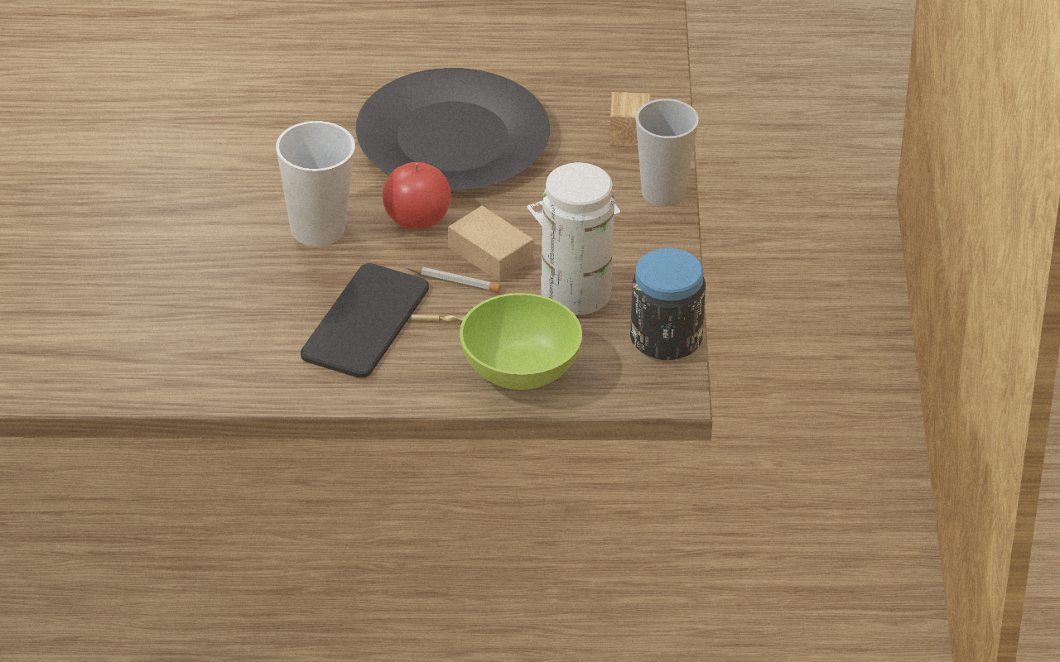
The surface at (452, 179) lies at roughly 4.2 m from the camera.
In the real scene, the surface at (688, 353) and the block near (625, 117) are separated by 0.3 m, point to point.
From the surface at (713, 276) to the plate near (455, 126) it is 0.8 m.
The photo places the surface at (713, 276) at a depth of 5.0 m.
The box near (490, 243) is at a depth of 4.1 m.
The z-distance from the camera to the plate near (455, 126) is 4.3 m.
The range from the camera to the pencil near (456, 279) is 4.1 m.
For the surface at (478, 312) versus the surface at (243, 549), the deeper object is the surface at (243, 549).
